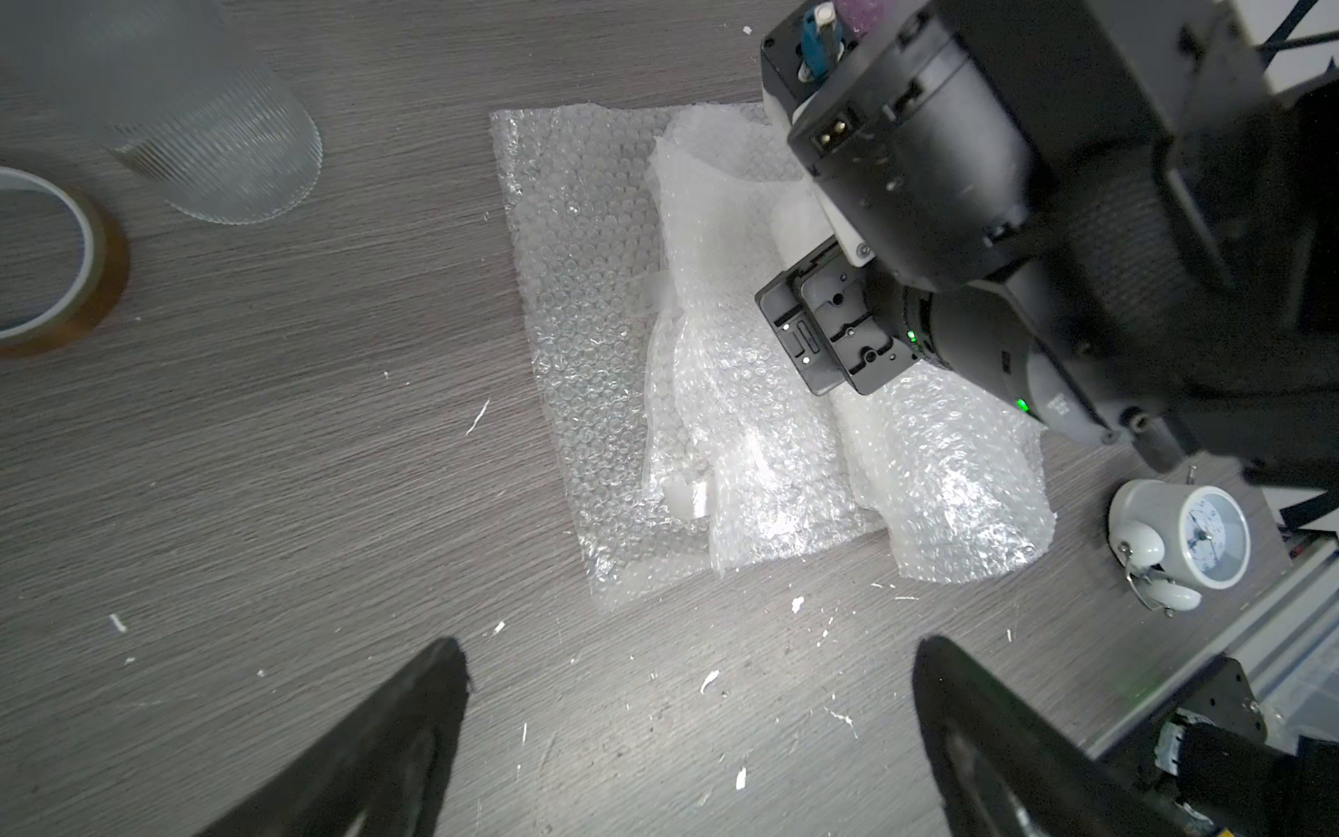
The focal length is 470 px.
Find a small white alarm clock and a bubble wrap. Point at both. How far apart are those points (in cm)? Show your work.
Small white alarm clock: at (1178, 533), depth ≈ 36.2 cm
Bubble wrap: at (583, 219), depth ≈ 32.1 cm
Difference in the image plane ≈ 50.1 cm
Depth difference = 36.2 - 32.1 = 4.1 cm
Straight-line distance = √(difference in the image plane² + depth difference²) = √(50.1² + 4.1²) = 50.3 cm
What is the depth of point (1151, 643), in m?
0.40
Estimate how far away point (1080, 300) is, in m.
0.11
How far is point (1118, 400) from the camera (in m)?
0.12
